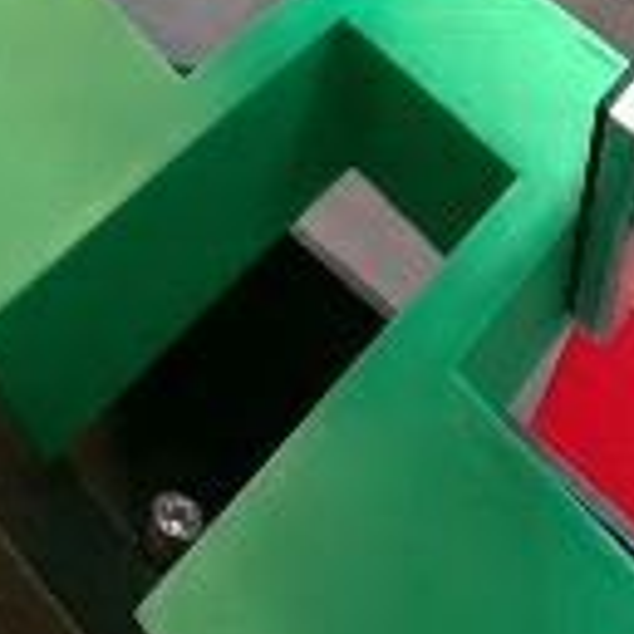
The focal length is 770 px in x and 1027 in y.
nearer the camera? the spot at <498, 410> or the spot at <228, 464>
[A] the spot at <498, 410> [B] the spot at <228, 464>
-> [A]
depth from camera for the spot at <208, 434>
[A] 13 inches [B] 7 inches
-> [B]
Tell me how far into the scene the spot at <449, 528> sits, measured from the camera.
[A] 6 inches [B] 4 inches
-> [B]
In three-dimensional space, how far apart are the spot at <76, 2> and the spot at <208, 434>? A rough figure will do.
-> 3 inches.
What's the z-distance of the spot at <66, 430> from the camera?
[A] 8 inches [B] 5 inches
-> [B]
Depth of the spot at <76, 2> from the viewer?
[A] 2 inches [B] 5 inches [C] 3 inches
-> [B]
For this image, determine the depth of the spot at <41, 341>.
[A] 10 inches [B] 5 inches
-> [B]
